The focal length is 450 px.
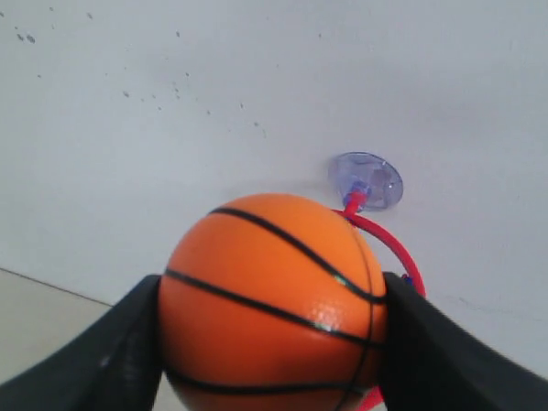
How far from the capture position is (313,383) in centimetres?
9.1

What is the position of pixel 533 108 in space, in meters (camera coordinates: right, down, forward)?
(0.098, -0.037, 0.172)

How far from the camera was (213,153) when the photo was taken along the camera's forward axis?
0.267 metres

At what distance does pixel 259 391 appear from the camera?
9.0 centimetres

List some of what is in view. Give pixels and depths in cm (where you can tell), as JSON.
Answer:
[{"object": "bluish suction cup", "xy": [366, 179], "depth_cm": 22.6}, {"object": "red ring", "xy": [398, 251]}, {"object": "orange ball", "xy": [271, 306], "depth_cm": 8.9}]

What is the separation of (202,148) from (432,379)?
0.686ft

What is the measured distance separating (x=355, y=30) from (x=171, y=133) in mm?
134

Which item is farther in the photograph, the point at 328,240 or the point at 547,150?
the point at 547,150

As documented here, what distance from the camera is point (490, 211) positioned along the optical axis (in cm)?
21.2

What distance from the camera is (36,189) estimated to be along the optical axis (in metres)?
0.401

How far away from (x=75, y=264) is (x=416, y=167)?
0.393m

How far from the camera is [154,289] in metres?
0.106

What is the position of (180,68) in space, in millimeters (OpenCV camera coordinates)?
(-49, -72, 234)

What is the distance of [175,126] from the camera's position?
266 millimetres

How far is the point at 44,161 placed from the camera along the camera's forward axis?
14.22 inches

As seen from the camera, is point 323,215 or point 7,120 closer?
point 323,215

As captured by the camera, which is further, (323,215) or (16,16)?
(16,16)

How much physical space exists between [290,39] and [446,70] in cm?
6.6
